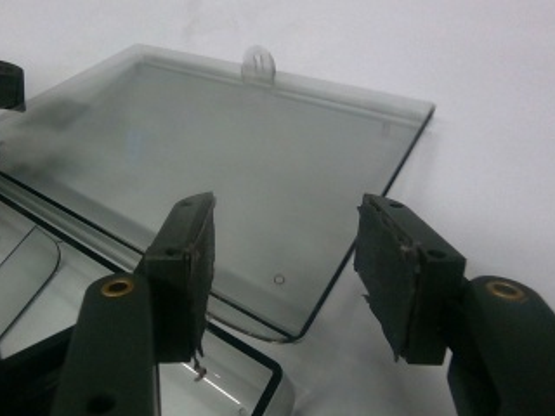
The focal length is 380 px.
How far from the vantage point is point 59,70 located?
0.848 ft

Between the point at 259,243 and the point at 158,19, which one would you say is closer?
the point at 259,243

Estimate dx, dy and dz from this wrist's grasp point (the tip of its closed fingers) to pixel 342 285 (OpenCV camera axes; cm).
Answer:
(2.4, 2.2, 3.0)

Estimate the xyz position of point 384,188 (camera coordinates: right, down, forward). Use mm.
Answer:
(44, -8, 162)

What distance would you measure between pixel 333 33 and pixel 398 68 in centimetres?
4.9

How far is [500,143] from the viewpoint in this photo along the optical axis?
0.164 m

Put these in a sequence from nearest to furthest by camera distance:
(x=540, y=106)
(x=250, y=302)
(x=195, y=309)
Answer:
(x=195, y=309) → (x=250, y=302) → (x=540, y=106)

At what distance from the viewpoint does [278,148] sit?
0.601 ft

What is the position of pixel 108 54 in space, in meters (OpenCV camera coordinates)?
(-0.120, -0.109, 0.257)

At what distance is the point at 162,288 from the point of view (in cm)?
6.9

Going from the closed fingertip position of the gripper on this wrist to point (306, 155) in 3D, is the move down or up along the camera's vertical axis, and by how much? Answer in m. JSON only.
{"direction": "up", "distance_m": 0.031}

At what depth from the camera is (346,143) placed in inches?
7.00

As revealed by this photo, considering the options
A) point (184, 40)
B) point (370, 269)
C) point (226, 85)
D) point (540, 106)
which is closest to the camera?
point (370, 269)

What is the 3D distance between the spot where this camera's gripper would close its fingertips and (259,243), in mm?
46

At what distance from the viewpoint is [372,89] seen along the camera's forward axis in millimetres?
194

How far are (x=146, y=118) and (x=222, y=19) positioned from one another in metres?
0.094

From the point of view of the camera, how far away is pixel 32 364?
0.057 meters

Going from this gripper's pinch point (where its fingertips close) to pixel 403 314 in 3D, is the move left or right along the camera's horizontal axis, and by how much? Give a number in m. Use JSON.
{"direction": "right", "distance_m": 0.025}

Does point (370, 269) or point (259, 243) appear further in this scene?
point (259, 243)

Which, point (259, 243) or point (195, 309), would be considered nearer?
point (195, 309)

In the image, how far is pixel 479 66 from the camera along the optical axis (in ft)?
0.622

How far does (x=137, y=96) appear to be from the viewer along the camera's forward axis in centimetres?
22.5

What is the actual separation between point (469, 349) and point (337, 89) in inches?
6.25

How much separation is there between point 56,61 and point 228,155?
0.180 meters

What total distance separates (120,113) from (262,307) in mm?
151

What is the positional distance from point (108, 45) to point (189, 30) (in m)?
0.064

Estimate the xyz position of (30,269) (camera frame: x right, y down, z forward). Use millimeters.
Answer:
(-107, 27, 154)
